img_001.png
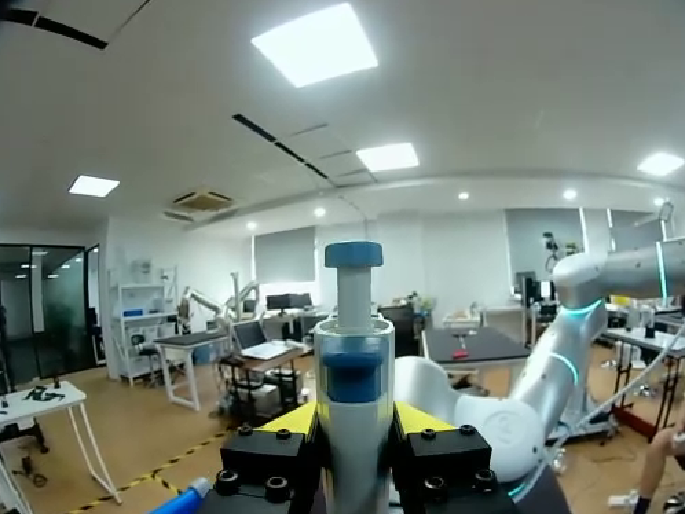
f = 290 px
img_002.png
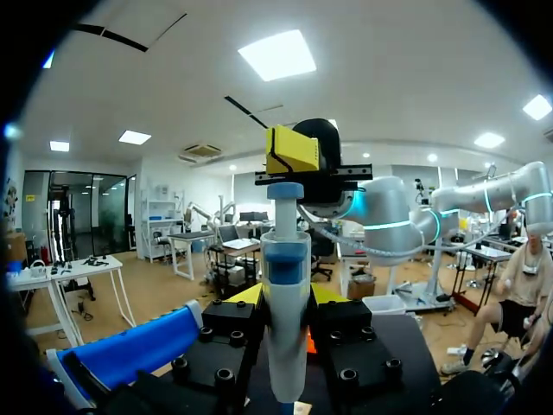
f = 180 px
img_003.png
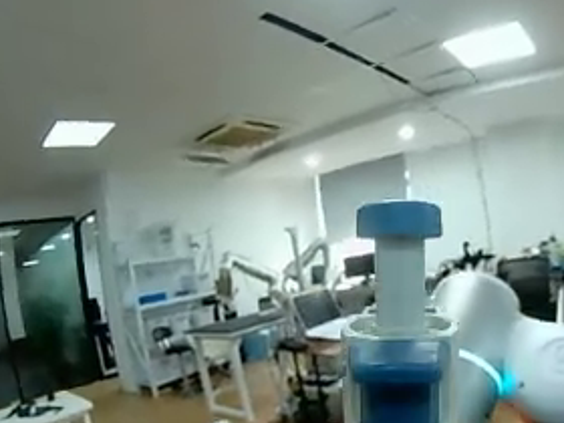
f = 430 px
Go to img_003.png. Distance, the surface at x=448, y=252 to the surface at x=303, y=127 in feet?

8.3

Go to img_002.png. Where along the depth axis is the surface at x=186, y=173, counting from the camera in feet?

15.7

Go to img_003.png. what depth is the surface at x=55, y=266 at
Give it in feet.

17.5

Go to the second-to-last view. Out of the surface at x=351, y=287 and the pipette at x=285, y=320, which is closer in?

pipette at x=285, y=320

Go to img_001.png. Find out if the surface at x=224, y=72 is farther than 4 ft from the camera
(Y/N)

Y

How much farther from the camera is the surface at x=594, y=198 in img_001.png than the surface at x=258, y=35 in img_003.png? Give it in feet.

2.9

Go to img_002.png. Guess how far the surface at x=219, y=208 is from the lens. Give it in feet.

19.5

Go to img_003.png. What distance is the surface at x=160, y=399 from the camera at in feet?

13.3

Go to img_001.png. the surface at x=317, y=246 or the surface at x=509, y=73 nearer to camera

surface at x=509, y=73

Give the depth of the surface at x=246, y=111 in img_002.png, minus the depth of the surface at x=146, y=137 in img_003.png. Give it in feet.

-5.9

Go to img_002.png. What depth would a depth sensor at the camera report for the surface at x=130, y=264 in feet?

9.7

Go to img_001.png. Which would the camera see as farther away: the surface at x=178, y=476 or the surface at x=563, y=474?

surface at x=178, y=476

